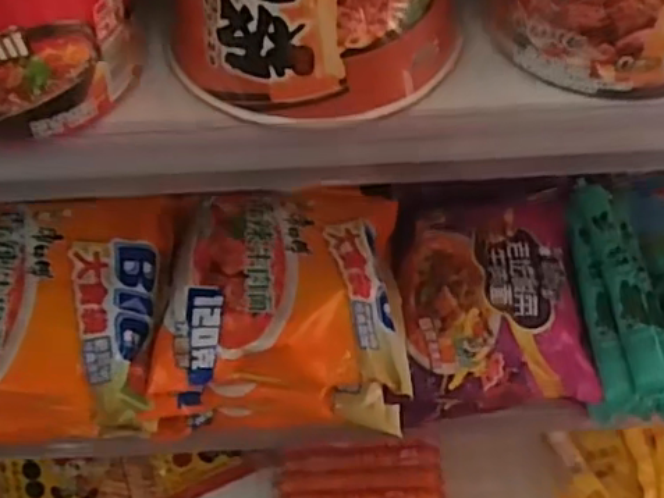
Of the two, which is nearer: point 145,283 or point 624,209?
point 145,283

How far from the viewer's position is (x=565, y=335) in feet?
1.814

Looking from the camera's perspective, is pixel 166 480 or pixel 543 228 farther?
pixel 166 480

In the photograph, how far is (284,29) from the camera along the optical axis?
1.042 ft

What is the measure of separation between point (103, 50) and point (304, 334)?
22.8 cm

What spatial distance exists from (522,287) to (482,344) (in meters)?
0.052

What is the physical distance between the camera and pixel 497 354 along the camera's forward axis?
1.806ft

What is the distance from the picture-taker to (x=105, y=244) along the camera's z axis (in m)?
0.525

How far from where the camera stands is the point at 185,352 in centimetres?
49.0

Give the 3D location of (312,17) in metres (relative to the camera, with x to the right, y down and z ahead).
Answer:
(-0.008, -0.091, 0.312)

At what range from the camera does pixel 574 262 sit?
0.594 metres

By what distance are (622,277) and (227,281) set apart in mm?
274

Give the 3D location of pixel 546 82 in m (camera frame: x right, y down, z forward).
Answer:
(0.099, -0.077, 0.367)

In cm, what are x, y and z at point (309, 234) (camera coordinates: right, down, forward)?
(-1.5, -1.0, 54.5)

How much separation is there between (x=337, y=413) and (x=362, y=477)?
275mm

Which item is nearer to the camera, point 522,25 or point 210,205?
point 522,25

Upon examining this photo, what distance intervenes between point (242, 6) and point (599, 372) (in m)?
0.369

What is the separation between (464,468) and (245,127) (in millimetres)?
610

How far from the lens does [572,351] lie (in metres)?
0.551

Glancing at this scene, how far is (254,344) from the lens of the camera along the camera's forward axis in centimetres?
49.4

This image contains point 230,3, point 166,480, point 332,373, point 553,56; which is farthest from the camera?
point 166,480

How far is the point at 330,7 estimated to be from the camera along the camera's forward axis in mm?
310

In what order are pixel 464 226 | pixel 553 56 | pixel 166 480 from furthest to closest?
pixel 166 480 → pixel 464 226 → pixel 553 56
